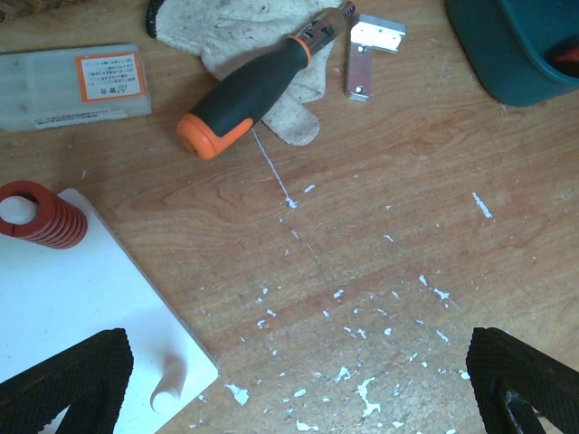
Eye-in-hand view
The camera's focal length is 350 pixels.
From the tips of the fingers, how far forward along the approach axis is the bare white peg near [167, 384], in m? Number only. 0.051
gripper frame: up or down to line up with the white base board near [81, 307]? down
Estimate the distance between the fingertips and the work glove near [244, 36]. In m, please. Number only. 0.259
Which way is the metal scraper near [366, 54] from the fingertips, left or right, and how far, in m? right 0.058
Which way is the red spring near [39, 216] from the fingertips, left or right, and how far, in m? left 0.133
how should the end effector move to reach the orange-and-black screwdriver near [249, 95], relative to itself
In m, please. left 0.035, up 0.045, forward 0.185
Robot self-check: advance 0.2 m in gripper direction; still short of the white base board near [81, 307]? no
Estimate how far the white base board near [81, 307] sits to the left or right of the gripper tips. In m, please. left 0.137
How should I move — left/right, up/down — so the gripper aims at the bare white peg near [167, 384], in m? left 0.066, down 0.079
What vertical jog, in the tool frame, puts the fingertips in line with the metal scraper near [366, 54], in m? up 0.071
